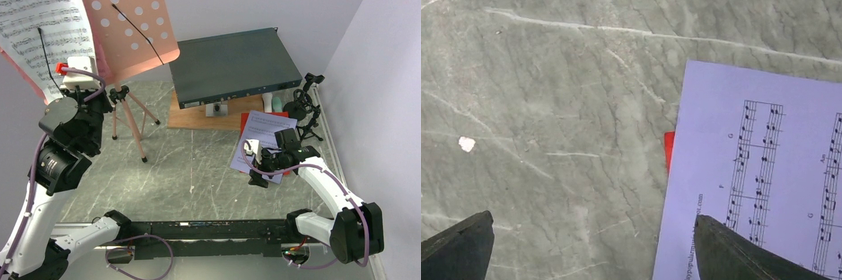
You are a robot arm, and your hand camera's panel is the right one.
<question>Say the depth of the lavender page near (829, 168). Measure in mm. Just the number.</question>
<answer>224</answer>
<question>Left or right of the claw is the lavender page near (829, 168)?</question>
<answer>right</answer>
